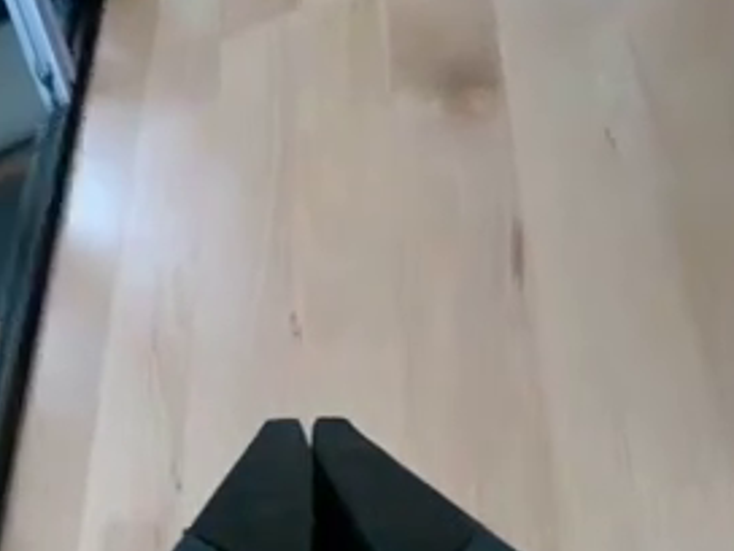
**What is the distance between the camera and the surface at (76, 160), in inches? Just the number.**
18.5

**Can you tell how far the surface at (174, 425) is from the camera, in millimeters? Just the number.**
346

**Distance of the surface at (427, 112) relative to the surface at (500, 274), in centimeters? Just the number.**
9.0

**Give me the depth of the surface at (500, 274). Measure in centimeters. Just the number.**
32.3

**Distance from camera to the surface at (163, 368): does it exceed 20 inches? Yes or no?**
no

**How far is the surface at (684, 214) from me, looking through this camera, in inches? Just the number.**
12.1

